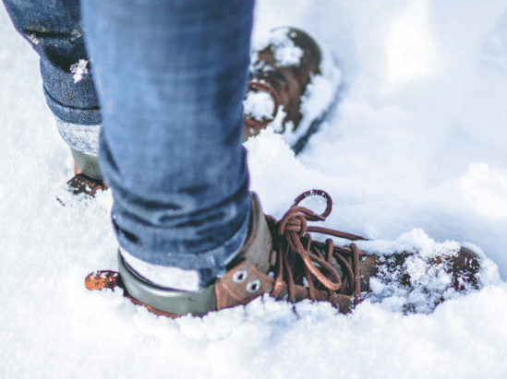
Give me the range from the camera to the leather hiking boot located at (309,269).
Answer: 16.6in
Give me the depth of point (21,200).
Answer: 19.9in
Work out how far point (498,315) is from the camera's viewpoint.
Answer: 16.6in
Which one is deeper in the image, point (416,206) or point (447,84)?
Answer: point (447,84)
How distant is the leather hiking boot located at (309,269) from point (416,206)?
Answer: 5.7in
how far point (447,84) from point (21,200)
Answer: 16.6in
